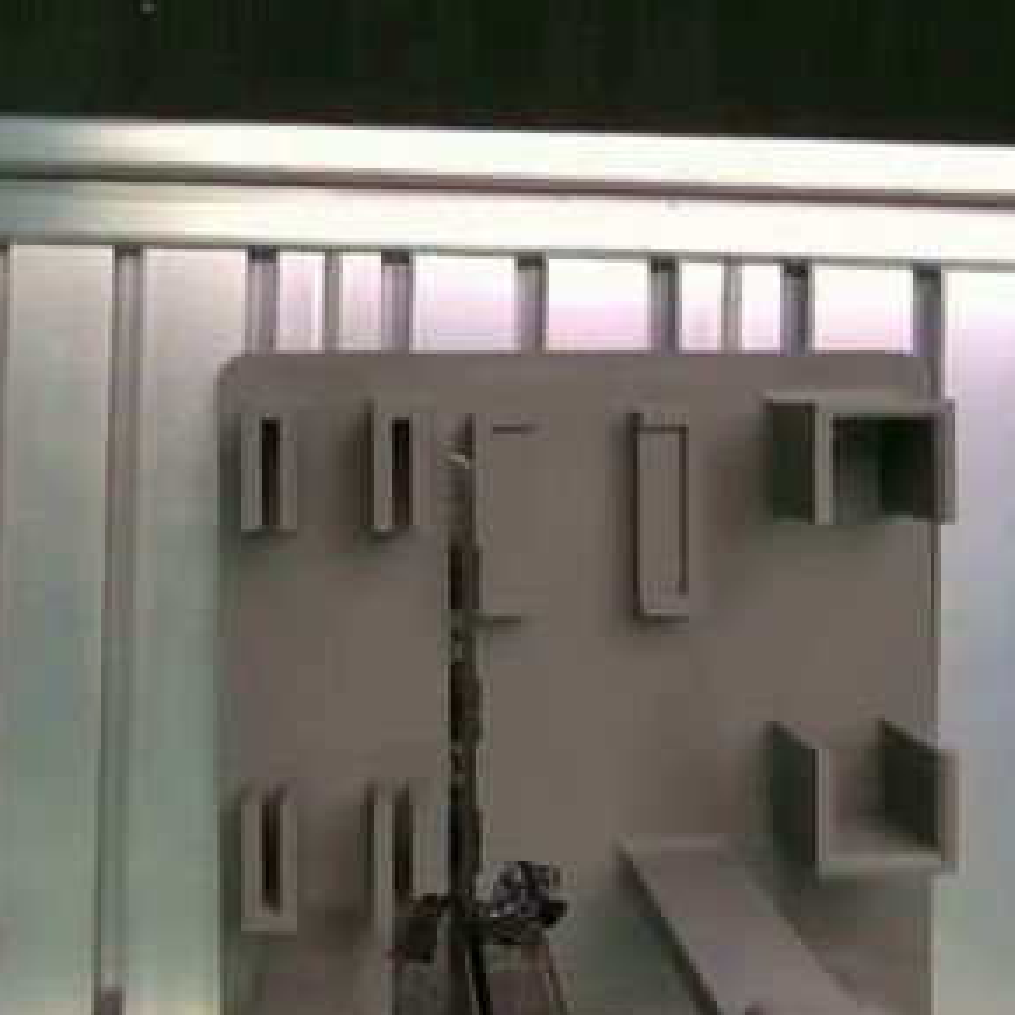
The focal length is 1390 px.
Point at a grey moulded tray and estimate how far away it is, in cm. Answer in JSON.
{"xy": [705, 530], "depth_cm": 40.3}
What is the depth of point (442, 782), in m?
0.399
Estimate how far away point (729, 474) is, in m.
0.404
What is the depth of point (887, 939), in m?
0.404
